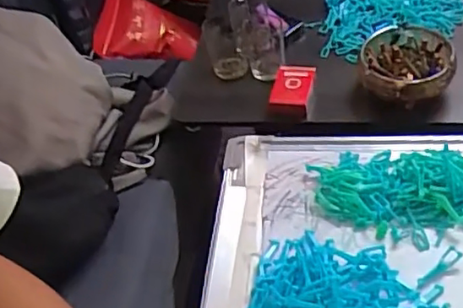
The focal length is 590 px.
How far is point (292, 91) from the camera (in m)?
0.898
